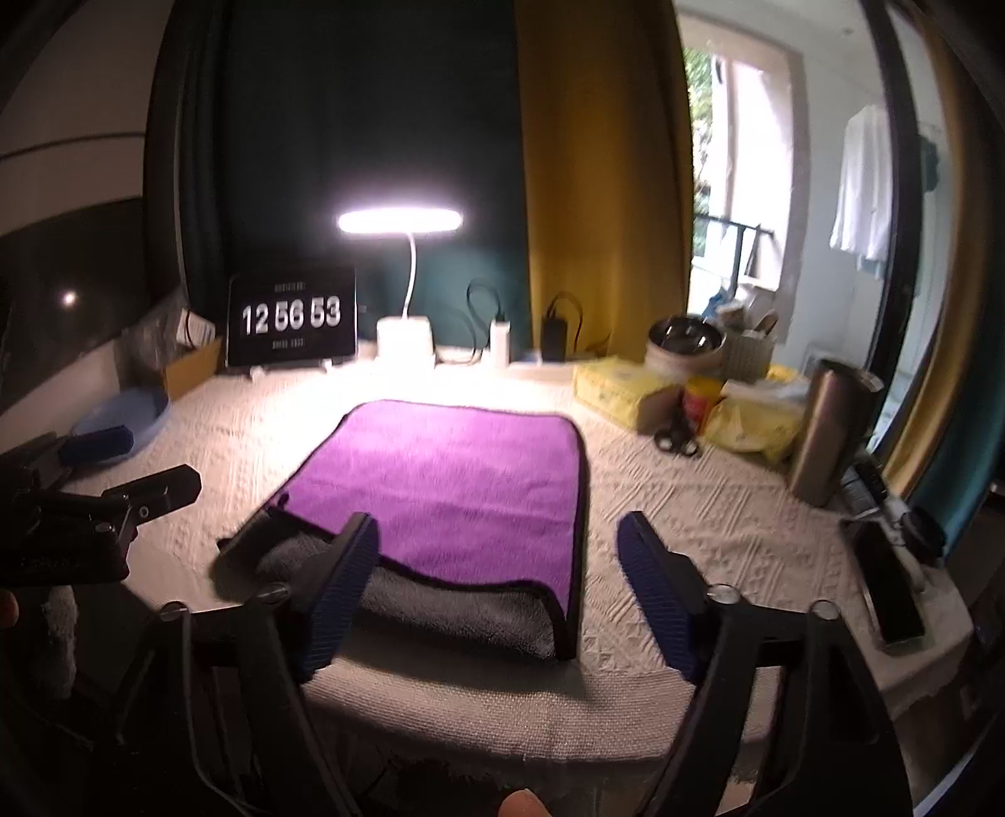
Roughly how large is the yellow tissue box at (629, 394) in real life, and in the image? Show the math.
True size ≈ 14.3 cm
Edges: (575, 368), (670, 415)
Size in the image = √((670 − 575)² + (415 − 368)²) = 106 px
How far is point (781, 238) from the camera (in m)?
1.62
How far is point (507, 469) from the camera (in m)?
0.39
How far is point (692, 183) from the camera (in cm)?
45.1
